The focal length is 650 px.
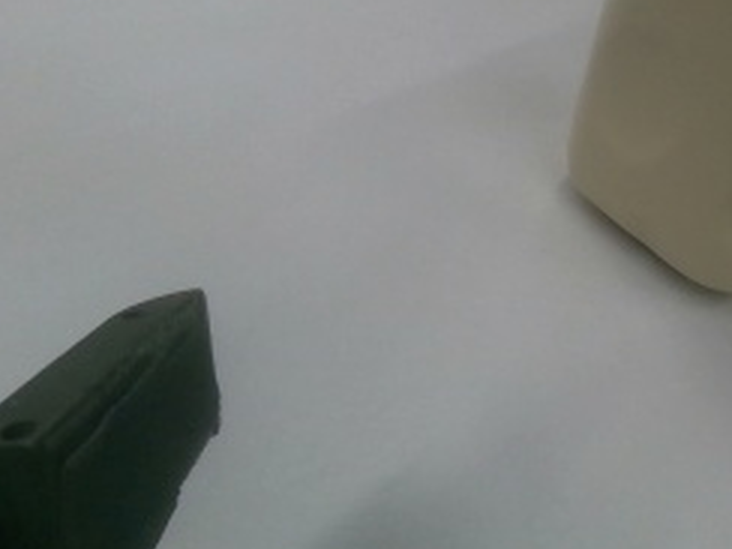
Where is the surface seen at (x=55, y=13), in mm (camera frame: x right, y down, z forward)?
(-132, -112, 295)

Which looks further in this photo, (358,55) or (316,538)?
(358,55)

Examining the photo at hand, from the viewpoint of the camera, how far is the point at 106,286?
189mm

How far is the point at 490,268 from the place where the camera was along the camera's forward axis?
19.6cm

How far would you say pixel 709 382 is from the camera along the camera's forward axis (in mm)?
167

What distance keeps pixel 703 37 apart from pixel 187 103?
180 mm

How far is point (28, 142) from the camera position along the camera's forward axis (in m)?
0.23

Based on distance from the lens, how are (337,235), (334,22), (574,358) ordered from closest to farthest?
(574,358) → (337,235) → (334,22)

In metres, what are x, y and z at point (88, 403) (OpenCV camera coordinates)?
(-0.028, 0.013, 0.069)

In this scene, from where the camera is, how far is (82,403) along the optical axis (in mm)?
69

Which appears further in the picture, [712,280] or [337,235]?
[337,235]

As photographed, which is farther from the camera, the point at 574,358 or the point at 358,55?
the point at 358,55

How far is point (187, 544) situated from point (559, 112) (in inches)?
8.05

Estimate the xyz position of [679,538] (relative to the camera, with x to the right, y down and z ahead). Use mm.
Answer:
(70, 59, 139)

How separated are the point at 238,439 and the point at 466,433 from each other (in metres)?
0.05

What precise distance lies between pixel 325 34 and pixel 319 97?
52 mm

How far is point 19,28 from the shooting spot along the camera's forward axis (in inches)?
11.20

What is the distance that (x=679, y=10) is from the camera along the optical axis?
0.15 m

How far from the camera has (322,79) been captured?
26.7 centimetres

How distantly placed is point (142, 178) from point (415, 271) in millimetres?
96

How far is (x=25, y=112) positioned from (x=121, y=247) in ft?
0.27

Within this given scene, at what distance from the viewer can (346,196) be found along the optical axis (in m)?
0.22

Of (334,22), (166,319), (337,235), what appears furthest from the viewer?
(334,22)
